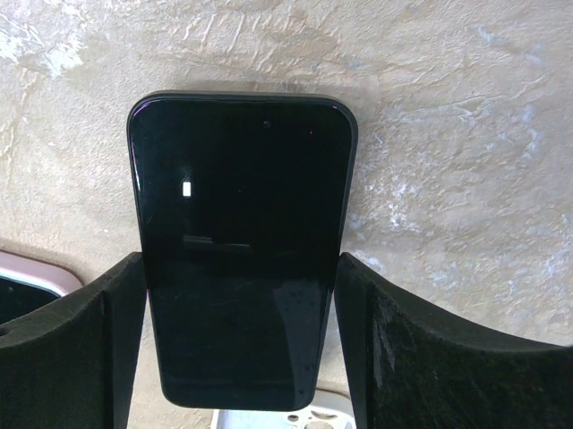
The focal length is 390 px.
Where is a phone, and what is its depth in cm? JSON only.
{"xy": [243, 156], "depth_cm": 12.1}
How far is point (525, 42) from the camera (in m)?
0.12
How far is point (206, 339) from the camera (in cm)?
15.9
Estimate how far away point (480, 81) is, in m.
0.12
